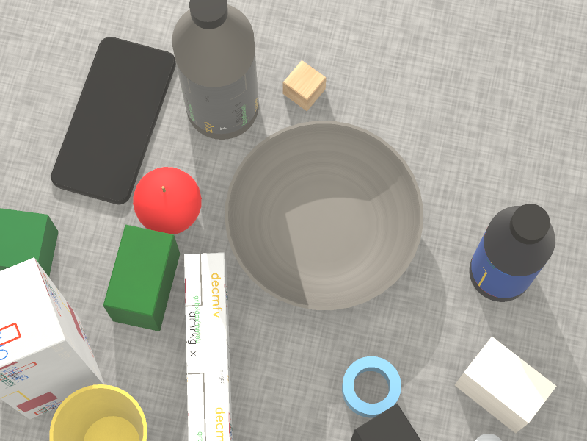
Operator: How much distance separates the camera from the spot at pixel <263, 315>?
Robot: 1111 mm.
Operator: Would you say the bottle seen at <216, 68> lies more than 700 mm from where the camera is? Reply YES or NO.
Robot: YES.
Operator: Camera-to-block seen at <141, 278> range?
Robot: 1056 mm.
Operator: How distant is the phone seen at <114, 120> from the bottle seen at <216, 68>?
Robot: 178 mm.
